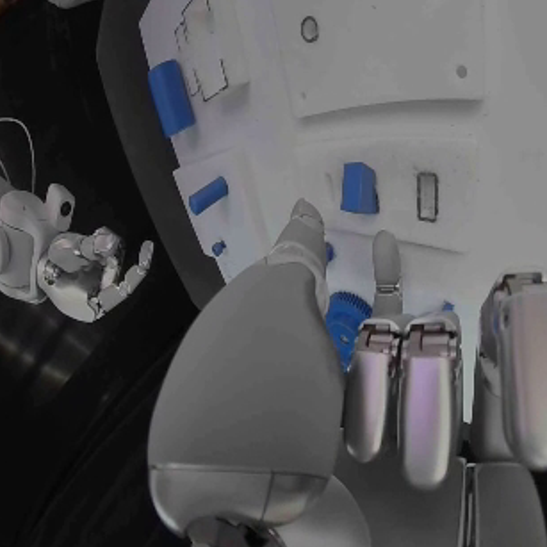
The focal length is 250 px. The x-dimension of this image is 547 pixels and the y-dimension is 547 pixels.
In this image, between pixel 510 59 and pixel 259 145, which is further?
pixel 259 145

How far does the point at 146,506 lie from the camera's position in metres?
0.759

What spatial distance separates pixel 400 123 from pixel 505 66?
0.058 metres

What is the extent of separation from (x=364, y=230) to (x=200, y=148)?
19.7 centimetres

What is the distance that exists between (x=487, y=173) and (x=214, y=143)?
0.229 m

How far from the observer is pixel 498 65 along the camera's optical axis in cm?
5.9

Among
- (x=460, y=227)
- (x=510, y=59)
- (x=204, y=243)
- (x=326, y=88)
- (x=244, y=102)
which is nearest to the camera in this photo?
(x=510, y=59)

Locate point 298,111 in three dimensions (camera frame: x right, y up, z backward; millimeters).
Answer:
(12, 82, -141)

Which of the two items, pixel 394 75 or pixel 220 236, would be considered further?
pixel 220 236

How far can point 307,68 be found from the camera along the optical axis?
0.122 m

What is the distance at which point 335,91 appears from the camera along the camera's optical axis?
11.7 cm

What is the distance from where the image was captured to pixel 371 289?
17.3cm

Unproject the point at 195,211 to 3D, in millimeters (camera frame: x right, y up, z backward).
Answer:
(-71, 44, -213)

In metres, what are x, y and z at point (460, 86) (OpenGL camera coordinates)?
(0.075, 0.068, -0.072)

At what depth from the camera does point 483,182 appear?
0.085m

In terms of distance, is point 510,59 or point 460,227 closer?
point 510,59

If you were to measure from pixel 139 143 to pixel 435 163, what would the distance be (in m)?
0.481

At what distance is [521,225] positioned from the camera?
3.03 inches

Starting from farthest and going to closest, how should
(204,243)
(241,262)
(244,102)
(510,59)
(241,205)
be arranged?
1. (204,243)
2. (241,262)
3. (241,205)
4. (244,102)
5. (510,59)

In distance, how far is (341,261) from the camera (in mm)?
183

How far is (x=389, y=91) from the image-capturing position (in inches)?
3.80

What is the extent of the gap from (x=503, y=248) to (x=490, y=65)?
0.076 m

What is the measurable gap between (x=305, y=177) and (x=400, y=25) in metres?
0.097
